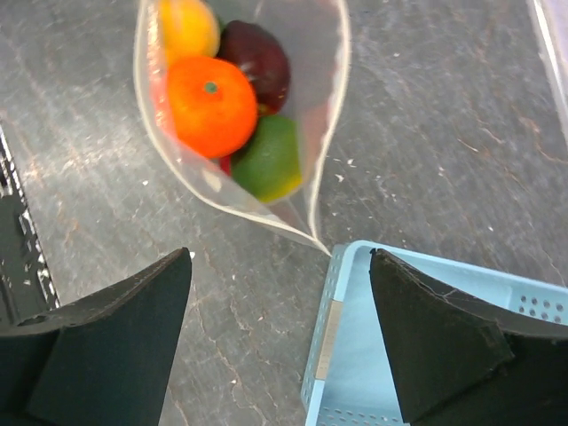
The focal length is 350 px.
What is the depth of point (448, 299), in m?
0.090
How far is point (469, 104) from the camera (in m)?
0.472
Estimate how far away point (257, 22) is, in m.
0.422
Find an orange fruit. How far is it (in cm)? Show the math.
Position in the image: (211, 99)
Opposite edges: (201, 56), (225, 155)
Apparent size = √((225 − 201)² + (155 − 56)²) = 102 px
Real size ≈ 7.4 cm
Depth = focal length × real size / apparent size = 350 × 7.4 / 102 = 25.4 cm
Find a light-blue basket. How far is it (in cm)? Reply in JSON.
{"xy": [348, 386], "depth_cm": 43.0}
